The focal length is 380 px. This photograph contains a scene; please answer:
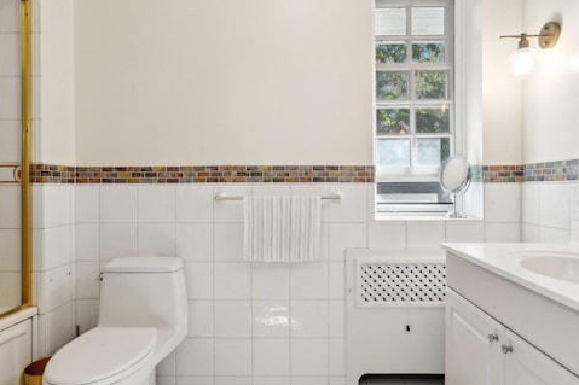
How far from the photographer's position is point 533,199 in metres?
1.83

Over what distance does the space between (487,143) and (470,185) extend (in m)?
0.26

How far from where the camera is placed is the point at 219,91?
201 centimetres

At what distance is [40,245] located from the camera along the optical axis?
72.4 inches

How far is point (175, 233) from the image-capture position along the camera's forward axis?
6.63ft

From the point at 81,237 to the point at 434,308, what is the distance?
1.90m

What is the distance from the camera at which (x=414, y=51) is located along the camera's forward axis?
88.0 inches

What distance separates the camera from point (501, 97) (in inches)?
76.9

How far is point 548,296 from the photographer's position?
88 centimetres

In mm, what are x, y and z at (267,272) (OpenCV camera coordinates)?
(-112, 423, 1998)

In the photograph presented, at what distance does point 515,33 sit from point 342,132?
41.2 inches

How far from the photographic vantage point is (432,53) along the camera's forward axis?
2232mm

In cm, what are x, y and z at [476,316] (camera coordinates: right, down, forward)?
(65, 43, 128)

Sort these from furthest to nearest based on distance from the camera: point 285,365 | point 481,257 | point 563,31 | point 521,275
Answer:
point 285,365 > point 563,31 > point 481,257 > point 521,275

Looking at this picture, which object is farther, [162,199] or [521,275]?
[162,199]

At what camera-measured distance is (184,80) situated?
2015mm

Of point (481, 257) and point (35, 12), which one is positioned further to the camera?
point (35, 12)

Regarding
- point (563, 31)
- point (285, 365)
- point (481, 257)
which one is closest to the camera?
point (481, 257)

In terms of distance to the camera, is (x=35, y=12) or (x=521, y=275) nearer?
(x=521, y=275)

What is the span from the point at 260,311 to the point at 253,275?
20 centimetres

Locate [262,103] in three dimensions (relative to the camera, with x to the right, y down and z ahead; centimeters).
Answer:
(-14, -47, 200)

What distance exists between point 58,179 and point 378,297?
5.71 ft

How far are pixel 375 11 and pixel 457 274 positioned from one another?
1629 millimetres
